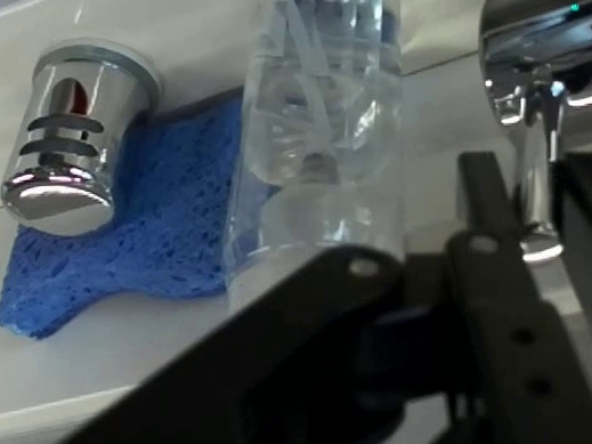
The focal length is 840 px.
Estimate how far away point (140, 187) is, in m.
0.30
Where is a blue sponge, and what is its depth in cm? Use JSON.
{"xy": [173, 199], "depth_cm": 28.9}
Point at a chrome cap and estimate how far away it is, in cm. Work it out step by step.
Pixel: (72, 143)
Opposite edges: (41, 231), (112, 42)
Size in the image = √((112 − 41)² + (231 − 42)²) = 202 px
True size ≈ 6.9 cm
Distance from the camera = focal length × true size / size in the image = 840 × 6.9 / 202 = 28.7 cm
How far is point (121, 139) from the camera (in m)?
0.29
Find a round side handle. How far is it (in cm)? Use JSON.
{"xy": [560, 29], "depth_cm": 19.7}
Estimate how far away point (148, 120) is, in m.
0.31
